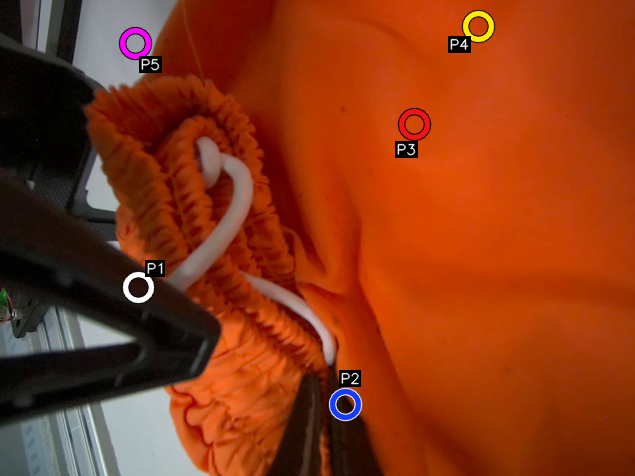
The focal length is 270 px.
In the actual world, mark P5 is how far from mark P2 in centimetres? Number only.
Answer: 19.4
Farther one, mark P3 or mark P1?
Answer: mark P3
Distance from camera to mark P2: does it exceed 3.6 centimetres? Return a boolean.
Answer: true
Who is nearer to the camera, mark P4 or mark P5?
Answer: mark P4
